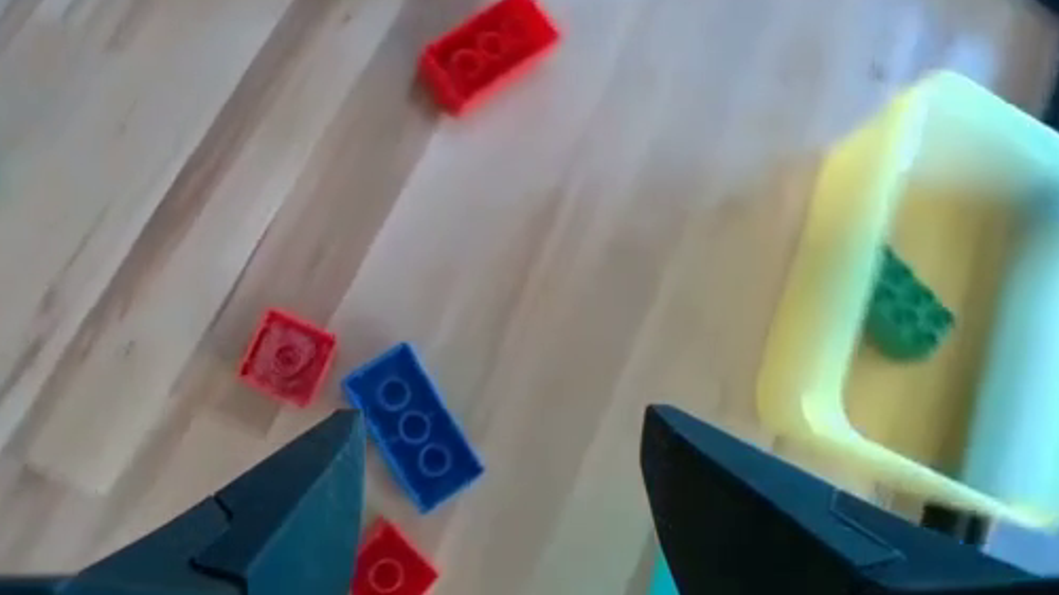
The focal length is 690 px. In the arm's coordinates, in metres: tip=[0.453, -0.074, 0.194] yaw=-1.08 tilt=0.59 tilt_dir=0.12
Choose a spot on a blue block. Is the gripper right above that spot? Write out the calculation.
Blue block: pixel (426, 452)
Going straight down, the gripper lands at: (361, 442)
Error right in the image ≈ 0.025 m
Error up in the image ≈ -0.003 m
Image right, in the arm's axes = (cos(yaw), sin(yaw)) = (cos(-1.08), sin(-1.08)) = (0.471, -0.882)
Image up, in the arm's axes = (-sin(yaw), cos(yaw)) = (0.882, 0.471)
Move = error right × image right + error up × image up = 0.025 × (0.471, -0.882) + (-0.003) × (0.882, 0.471) = (0.009, -0.023) m
Goal = tip + move = (0.453, -0.074) + (0.009, -0.023) = (0.462, -0.097) m
Length of the move = √(0.009² + (-0.023)²) = 0.025 m
Lined up (within 0.02 m)? 0.025 ≥ 0.02, so no
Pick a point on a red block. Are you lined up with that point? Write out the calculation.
Red block: pixel (483, 53)
Going straight down, the gripper lands at: (361, 442)
Error right in the image ≈ 0.048 m
Error up in the image ≈ 0.179 m
Image right, in the arm's axes = (cos(yaw), sin(yaw)) = (cos(-1.08), sin(-1.08)) = (0.471, -0.882)
Image up, in the arm's axes = (-sin(yaw), cos(yaw)) = (0.882, 0.471)
Move = error right × image right + error up × image up = 0.048 × (0.471, -0.882) + 0.179 × (0.882, 0.471) = (0.180, 0.042) m
Goal = tip + move = (0.453, -0.074) + (0.180, 0.042) = (0.633, -0.032) m
Length of the move = √(0.180² + 0.042²) = 0.185 m
Lined up (within 0.02 m)? 0.185 ≥ 0.02, so no
